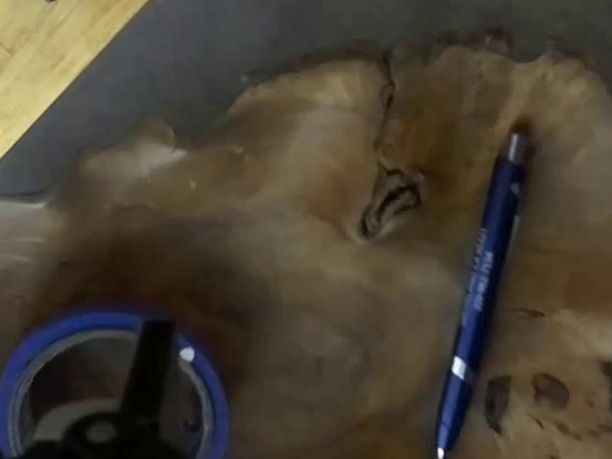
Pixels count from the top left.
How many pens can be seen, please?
Just one pen.
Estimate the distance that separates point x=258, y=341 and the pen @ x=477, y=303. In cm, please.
9.3
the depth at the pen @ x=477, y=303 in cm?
30.3
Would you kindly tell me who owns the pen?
I'm sorry, but the photo can't show who owns the pen.
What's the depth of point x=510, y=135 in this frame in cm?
28.2
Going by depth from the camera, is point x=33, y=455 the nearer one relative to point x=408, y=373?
Yes.
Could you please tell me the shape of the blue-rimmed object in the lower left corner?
It is round, like a ring.
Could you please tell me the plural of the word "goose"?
The plural is "geese".
